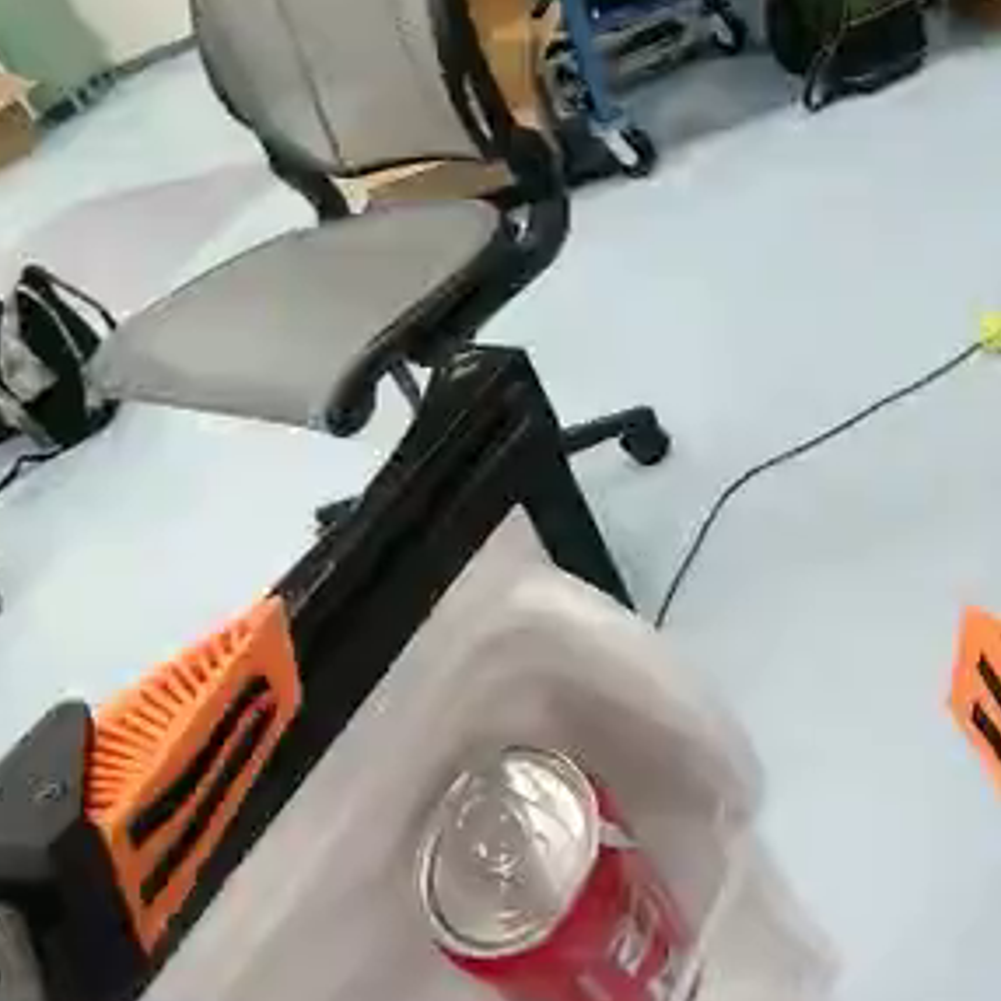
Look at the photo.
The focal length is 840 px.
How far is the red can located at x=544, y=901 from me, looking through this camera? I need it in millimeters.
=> roughly 209 mm
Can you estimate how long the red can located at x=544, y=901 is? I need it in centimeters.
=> roughly 8.7 cm
